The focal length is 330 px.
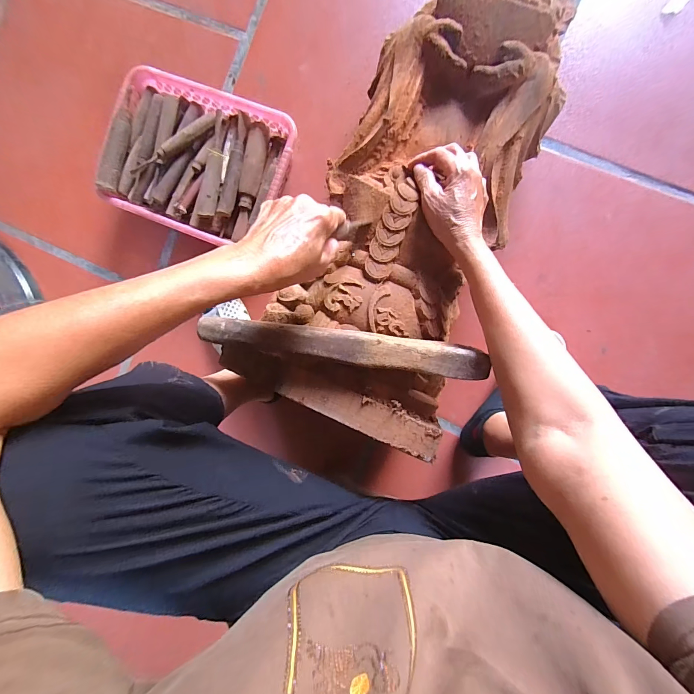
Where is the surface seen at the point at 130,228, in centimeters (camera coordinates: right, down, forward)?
(-42.2, -23.1, 65.1)

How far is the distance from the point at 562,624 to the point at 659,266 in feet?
2.036

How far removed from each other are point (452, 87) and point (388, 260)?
0.259 m

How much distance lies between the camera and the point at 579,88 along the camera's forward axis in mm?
568

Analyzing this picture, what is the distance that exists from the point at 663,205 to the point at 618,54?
265 mm

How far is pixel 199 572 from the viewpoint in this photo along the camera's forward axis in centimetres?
27.7

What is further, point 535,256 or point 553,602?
point 535,256

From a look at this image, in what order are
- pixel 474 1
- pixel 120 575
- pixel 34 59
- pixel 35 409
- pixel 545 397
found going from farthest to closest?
pixel 34 59 > pixel 474 1 > pixel 545 397 > pixel 120 575 > pixel 35 409

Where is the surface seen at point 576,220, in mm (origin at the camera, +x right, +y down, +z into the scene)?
(392, -216, 570)

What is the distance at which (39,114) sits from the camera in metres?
0.645

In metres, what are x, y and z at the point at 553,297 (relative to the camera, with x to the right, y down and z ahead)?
(0.366, -0.088, 0.591)

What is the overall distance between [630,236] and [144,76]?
87.1 cm

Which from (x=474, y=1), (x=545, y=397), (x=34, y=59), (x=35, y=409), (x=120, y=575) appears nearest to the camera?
(x=35, y=409)

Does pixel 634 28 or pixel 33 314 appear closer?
pixel 33 314

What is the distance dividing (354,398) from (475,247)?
22.1cm

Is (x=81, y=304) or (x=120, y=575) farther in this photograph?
(x=120, y=575)

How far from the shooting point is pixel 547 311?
0.594 m

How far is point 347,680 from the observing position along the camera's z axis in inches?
6.60

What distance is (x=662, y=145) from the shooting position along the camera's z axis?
0.569m

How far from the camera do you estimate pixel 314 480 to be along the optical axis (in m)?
0.417

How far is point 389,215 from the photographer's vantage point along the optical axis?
16.03 inches

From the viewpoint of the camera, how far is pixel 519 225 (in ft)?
1.906

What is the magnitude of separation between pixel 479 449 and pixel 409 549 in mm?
335
